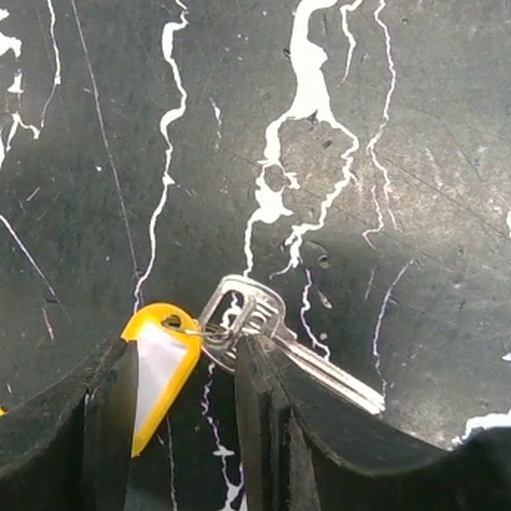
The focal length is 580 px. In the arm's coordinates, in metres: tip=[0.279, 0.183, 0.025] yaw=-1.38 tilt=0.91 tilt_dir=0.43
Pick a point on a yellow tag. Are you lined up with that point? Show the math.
Yellow tag: at (170, 352)
Going straight down, the gripper lands at: (175, 335)
Offset right in the picture ≈ -0.001 m
Offset up in the picture ≈ -0.004 m
Picture right, in the arm's axes = (cos(yaw), sin(yaw)) = (cos(-1.38), sin(-1.38)) = (0.190, -0.982)
Picture up, in the arm's axes = (-sin(yaw), cos(yaw)) = (0.982, 0.190)
Move = offset right × picture right + offset up × picture up = -0.001 × (0.190, -0.982) + (-0.004) × (0.982, 0.190) = (-0.004, 0.000) m
Goal = tip + move = (0.279, 0.183) + (-0.004, 0.000) = (0.275, 0.183) m
Distance to move = √((-0.004)² + 0.000²) = 0.004 m
Lined up (within 0.02 m)? 0.004 < 0.02, so yes
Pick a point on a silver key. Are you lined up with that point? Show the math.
Silver key: at (262, 310)
Going straight down, the gripper lands at: (175, 335)
Offset right in the picture ≈ 0.023 m
Offset up in the picture ≈ 0.007 m
Picture right, in the arm's axes = (cos(yaw), sin(yaw)) = (cos(-1.38), sin(-1.38)) = (0.190, -0.982)
Picture up, in the arm's axes = (-sin(yaw), cos(yaw)) = (0.982, 0.190)
Move = offset right × picture right + offset up × picture up = 0.023 × (0.190, -0.982) + 0.007 × (0.982, 0.190) = (0.011, -0.021) m
Goal = tip + move = (0.279, 0.183) + (0.011, -0.021) = (0.290, 0.162) m
Distance to move = √(0.011² + (-0.021)²) = 0.024 m
Lined up (within 0.02 m)? 0.024 ≥ 0.02, so no
